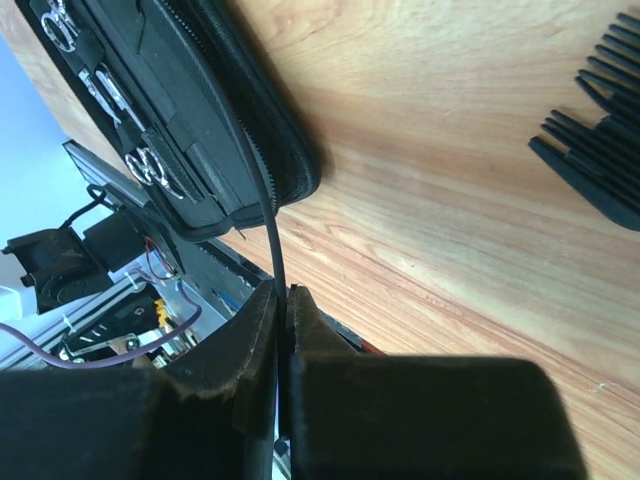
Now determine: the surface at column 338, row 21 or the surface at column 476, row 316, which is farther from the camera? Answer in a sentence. In this photo, of the surface at column 338, row 21 and the surface at column 476, row 316, the more distant one is the surface at column 476, row 316.
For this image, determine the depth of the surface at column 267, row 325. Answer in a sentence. From the lens, the surface at column 267, row 325 is about 9.9cm away.
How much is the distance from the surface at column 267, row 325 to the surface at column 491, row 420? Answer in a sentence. In the real scene, the surface at column 267, row 325 and the surface at column 491, row 420 are separated by 7.3cm, point to point.
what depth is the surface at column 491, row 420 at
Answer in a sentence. The surface at column 491, row 420 has a depth from the camera of 3.2cm.
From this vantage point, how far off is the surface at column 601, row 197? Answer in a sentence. From where the picture was taken, the surface at column 601, row 197 is about 8.9cm away.
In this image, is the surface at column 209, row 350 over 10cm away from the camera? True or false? false
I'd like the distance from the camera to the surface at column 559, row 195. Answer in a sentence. The surface at column 559, row 195 sits 9.7cm from the camera.
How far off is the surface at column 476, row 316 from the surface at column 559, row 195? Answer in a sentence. The segment joining the surface at column 559, row 195 and the surface at column 476, row 316 has a length of 6.0cm.
